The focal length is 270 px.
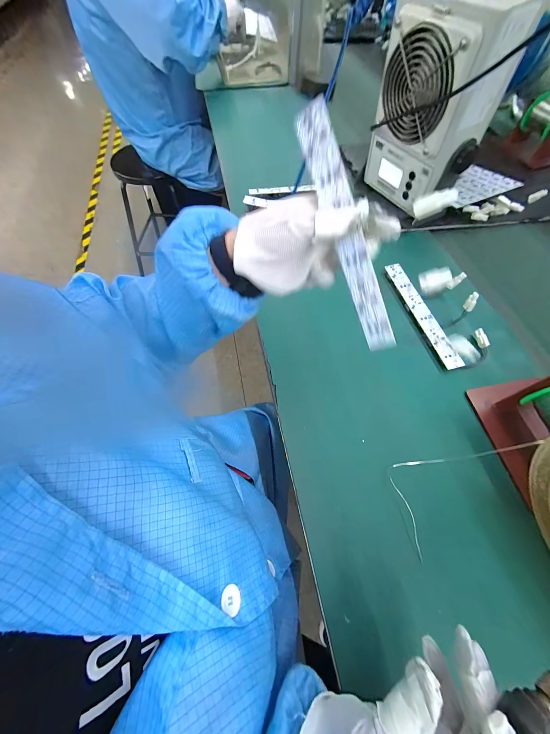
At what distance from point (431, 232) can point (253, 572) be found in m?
0.602

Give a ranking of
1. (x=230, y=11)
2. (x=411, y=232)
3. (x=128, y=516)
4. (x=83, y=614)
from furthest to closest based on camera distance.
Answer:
(x=230, y=11) → (x=411, y=232) → (x=128, y=516) → (x=83, y=614)

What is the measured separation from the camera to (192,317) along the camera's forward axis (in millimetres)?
288

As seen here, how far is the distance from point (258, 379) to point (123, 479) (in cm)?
101.0

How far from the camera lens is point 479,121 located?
38.2cm

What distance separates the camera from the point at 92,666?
138 mm

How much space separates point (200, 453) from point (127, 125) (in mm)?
1273

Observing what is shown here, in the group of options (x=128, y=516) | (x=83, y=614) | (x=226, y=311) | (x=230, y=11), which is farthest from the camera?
(x=230, y=11)

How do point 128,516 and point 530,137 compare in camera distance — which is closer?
point 128,516

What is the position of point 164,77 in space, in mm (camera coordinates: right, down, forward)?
(-331, -868, 803)

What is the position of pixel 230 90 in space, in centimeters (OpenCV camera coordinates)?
(-14.2, -87.9, 85.1)

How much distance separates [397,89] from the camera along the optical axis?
39.3cm

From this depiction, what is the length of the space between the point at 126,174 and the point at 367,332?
1352 mm

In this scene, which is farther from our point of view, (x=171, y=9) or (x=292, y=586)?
(x=171, y=9)

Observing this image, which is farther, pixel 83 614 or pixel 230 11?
pixel 230 11

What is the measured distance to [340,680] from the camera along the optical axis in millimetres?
203

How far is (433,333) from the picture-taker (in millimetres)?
378

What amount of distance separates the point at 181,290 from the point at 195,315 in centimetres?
2.8

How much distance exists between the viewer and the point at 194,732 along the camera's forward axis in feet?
0.491

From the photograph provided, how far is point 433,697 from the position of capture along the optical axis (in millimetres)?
148

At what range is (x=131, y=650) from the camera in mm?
157

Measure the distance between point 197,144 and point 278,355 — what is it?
101.2 cm

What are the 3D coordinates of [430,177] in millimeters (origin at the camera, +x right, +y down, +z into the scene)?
(256, -311, 440)
